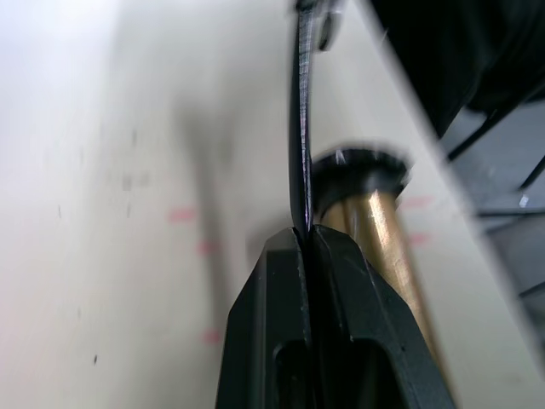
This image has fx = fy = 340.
What is the depth value of the spot at (302, 137)? Use a full sentence.
Measured from the camera, the spot at (302, 137) is 9.8 cm away.
Is the camera more than 6 cm away from point (113, 395)?
yes
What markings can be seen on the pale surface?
It has several pinkish-red marks and some small dark specks.
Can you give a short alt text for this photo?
Black gripper with a thin dark strip above a pale table
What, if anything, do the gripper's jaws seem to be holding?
They seem to be holding a thin, dark, shiny strip or cable.
Which is farther away in this picture, point (221, 223) or point (353, 233)? Use a full sentence.
Between point (221, 223) and point (353, 233), the object deeper in the scene is point (221, 223).
